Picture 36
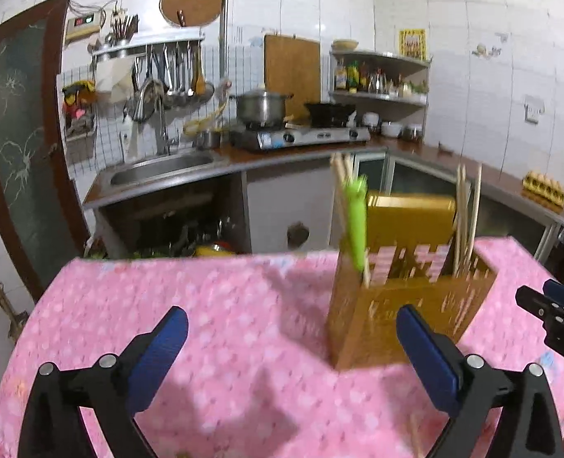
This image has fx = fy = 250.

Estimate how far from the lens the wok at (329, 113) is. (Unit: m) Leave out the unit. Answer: 1.265
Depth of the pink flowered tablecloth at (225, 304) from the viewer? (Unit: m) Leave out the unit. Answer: 0.316
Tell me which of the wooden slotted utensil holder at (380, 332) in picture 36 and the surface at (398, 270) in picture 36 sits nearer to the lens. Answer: wooden slotted utensil holder at (380, 332) in picture 36
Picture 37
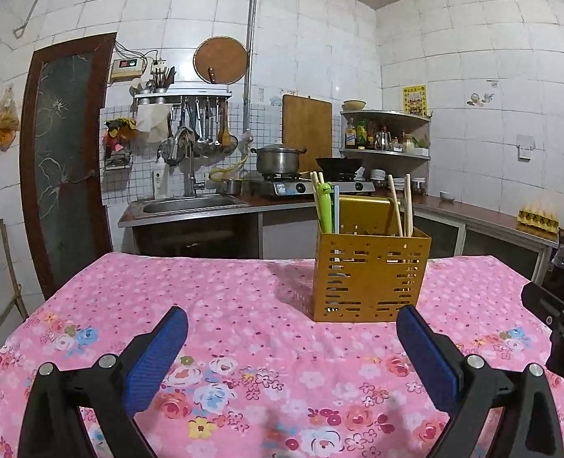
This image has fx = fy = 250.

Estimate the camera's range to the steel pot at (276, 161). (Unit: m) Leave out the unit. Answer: 1.339
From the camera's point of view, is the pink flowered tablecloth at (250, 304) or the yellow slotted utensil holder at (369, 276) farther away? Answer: pink flowered tablecloth
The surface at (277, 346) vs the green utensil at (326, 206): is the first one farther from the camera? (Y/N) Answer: N
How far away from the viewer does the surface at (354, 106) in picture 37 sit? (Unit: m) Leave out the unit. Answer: 1.780
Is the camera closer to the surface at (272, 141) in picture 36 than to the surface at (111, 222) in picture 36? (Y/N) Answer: N
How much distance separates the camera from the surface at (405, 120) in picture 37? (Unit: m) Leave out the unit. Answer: 1.744
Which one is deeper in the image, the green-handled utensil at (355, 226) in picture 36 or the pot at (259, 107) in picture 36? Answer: pot
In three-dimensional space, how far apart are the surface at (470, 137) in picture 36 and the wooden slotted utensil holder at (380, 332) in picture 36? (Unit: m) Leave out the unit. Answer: 1.776
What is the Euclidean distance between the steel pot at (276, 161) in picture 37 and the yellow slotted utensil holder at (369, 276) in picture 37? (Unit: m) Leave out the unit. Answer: 1.123
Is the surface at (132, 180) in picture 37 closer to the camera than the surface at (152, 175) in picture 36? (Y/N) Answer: N
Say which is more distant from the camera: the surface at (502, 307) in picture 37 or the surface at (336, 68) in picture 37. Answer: surface at (336, 68) in picture 37
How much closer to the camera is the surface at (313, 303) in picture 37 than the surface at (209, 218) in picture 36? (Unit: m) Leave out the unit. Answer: 1.008
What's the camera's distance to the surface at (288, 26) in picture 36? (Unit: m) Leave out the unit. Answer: 1.263
